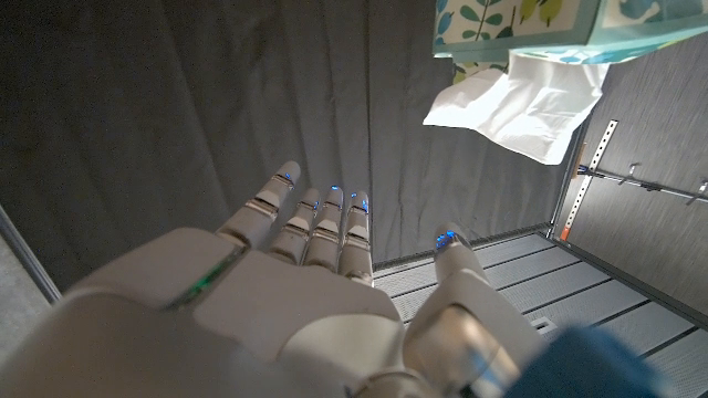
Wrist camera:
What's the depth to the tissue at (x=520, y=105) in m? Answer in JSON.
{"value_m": 0.153}
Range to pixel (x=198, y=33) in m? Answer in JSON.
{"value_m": 0.462}
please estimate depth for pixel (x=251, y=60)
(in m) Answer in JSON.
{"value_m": 0.502}
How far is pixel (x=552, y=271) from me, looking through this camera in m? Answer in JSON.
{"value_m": 1.758}
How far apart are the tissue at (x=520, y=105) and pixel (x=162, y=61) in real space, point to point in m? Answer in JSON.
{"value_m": 0.590}
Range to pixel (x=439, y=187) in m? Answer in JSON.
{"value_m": 0.763}
